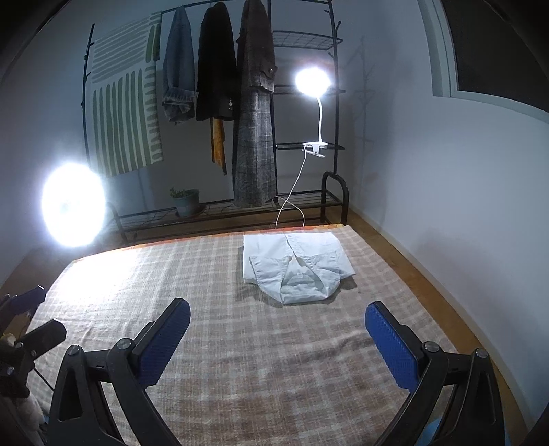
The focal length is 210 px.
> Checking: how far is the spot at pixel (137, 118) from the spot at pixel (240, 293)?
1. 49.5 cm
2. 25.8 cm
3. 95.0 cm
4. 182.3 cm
3
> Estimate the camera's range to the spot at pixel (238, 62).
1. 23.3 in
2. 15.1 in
1
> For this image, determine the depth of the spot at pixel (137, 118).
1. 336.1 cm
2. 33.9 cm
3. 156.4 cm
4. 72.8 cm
4
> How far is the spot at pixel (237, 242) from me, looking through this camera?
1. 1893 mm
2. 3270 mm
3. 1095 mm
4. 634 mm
4
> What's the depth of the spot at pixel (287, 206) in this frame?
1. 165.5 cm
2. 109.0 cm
2
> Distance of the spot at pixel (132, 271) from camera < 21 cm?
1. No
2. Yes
1
